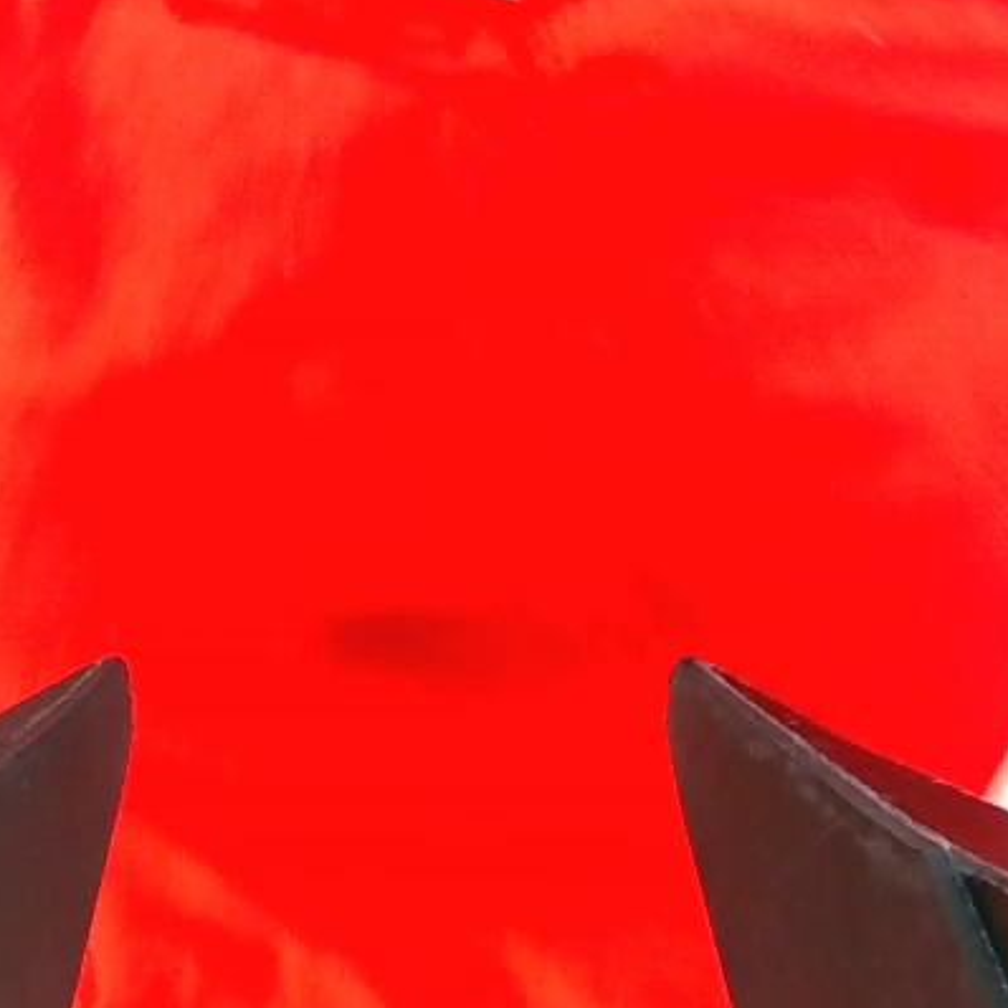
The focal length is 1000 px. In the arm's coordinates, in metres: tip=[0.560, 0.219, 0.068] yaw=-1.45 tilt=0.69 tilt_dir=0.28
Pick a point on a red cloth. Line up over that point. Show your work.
Red cloth: at (398, 358)
Spot straight below the gripper: (426, 610)
Gap right in the image ~ -0.004 m
Gap up in the image ~ 0.047 m
Image right, in the arm's axes = (cos(yaw), sin(yaw)) = (cos(-1.45), sin(-1.45)) = (0.121, -0.993)
Image up, in the arm's axes = (-sin(yaw), cos(yaw)) = (0.993, 0.121)
Move = gap right * image right + gap up * image up = -0.004 * (0.121, -0.993) + 0.047 * (0.993, 0.121) = (0.046, 0.010) m
New position = tip + move = (0.560, 0.219) + (0.046, 0.010) = (0.606, 0.229) m
Distance to move = sqrt(0.046**2 + 0.010**2) = 0.047 m
Lined up before the move (within 0.02 m)? 0.047 >= 0.02, so no
